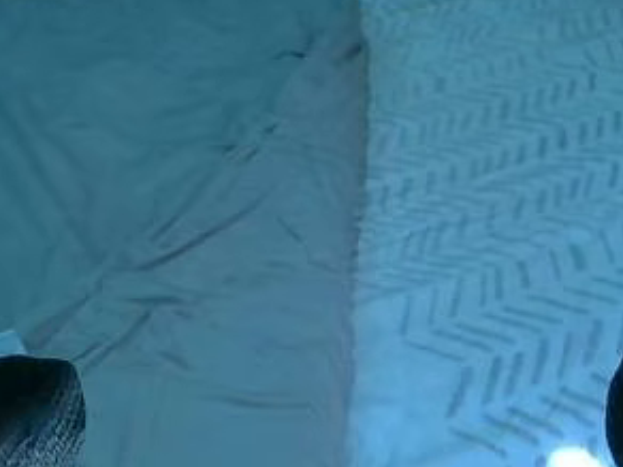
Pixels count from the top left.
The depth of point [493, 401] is 0.466 m.
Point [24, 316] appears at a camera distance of 0.535 m.
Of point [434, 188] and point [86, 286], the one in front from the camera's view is point [86, 286].
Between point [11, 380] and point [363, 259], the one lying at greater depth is point [363, 259].
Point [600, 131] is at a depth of 0.681 m.
